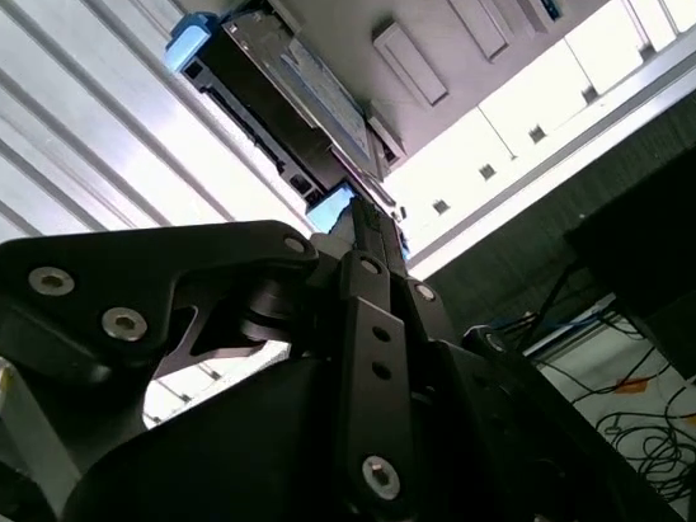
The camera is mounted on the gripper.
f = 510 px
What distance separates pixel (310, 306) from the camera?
~0.118 metres
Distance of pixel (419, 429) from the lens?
~0.086 metres
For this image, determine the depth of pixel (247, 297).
~0.113 metres
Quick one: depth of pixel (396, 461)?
~0.072 metres
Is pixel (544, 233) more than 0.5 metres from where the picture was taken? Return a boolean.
true
